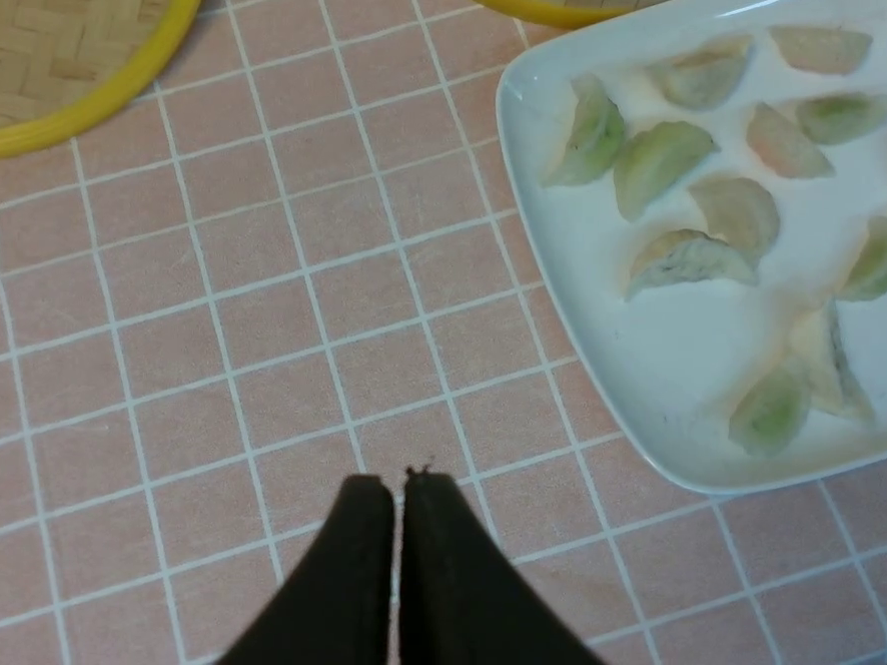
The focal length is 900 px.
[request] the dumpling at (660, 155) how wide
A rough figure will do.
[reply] Approx. 29 mm
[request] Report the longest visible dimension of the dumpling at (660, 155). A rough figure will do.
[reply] Approx. 48 mm
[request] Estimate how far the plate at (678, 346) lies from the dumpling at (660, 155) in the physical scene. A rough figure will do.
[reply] Approx. 89 mm
